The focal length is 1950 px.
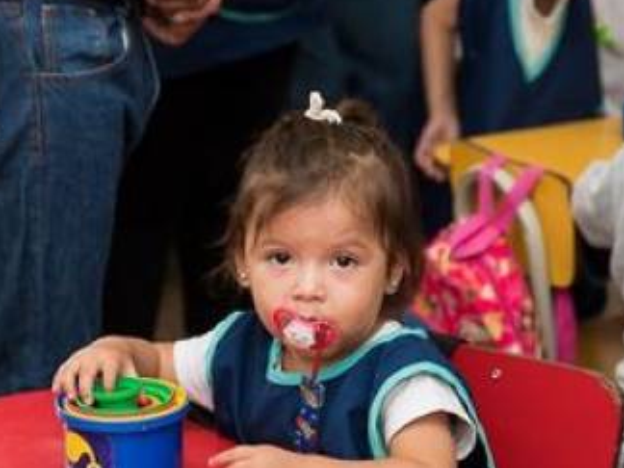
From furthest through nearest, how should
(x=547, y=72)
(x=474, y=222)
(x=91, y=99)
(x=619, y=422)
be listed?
(x=547, y=72), (x=474, y=222), (x=91, y=99), (x=619, y=422)

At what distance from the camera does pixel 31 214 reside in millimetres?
2397

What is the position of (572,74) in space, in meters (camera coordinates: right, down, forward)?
(0.51, -0.31, 3.83)

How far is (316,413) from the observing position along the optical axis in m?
2.04

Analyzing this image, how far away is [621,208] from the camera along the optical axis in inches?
110

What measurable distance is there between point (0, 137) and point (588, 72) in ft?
5.72

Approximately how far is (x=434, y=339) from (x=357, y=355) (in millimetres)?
201

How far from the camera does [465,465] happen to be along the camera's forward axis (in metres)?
2.06

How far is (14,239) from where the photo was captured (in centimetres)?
241

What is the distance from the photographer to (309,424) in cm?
205

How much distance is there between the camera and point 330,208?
6.78ft

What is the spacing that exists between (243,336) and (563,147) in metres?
1.29

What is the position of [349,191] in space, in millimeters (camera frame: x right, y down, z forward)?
(40, -45, 2080)

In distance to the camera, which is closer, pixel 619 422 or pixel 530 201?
pixel 619 422

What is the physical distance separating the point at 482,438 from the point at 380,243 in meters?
0.24

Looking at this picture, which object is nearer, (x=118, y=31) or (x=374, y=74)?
(x=118, y=31)

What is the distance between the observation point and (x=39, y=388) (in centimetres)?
245

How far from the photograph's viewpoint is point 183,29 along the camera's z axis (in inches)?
100

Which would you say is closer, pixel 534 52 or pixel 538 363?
pixel 538 363

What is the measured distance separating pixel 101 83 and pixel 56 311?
0.95 feet

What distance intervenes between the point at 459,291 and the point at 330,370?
91 centimetres

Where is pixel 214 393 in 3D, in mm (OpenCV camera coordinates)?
(-108, 177, 2153)

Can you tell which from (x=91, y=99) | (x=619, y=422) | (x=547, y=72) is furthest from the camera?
(x=547, y=72)
